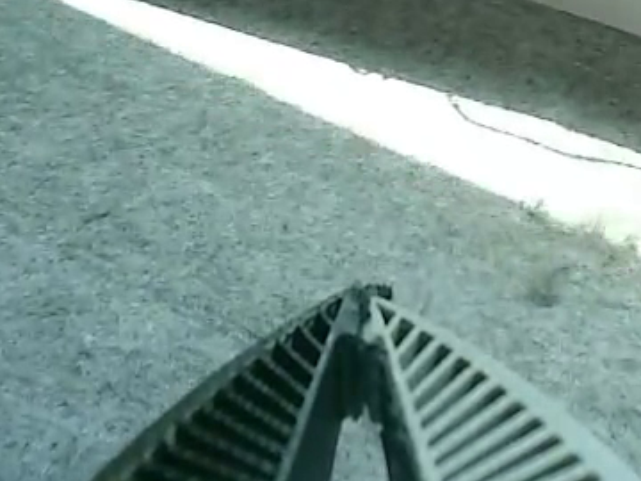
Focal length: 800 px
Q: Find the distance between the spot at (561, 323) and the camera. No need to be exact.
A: About 11 inches from the camera.
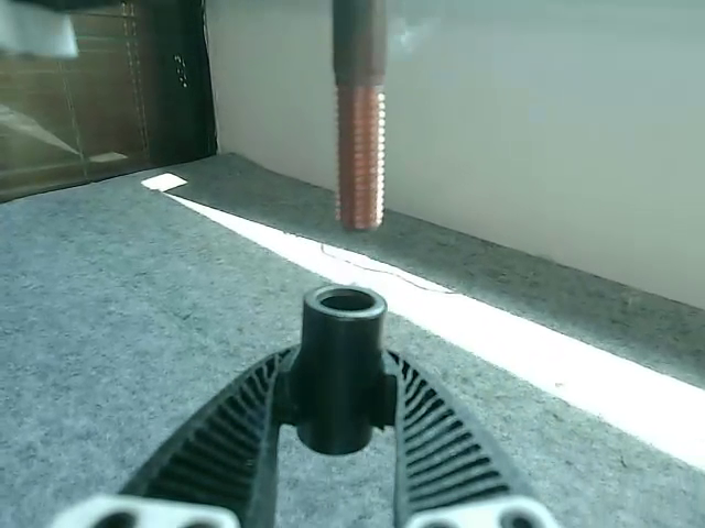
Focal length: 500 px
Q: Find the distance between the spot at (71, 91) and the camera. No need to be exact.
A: About 25 inches from the camera.
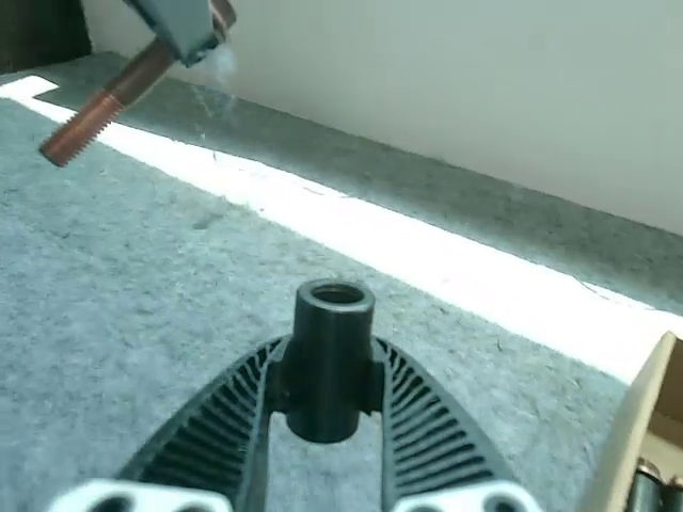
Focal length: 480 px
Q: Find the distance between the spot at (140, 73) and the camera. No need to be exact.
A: About 6 inches from the camera.
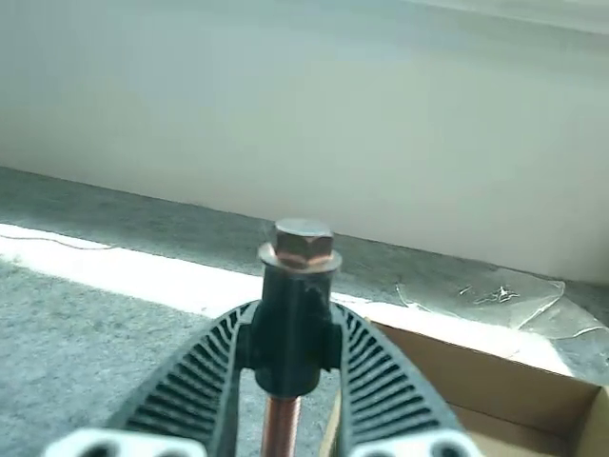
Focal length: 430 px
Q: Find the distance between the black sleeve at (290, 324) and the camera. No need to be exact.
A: About 4 inches from the camera.
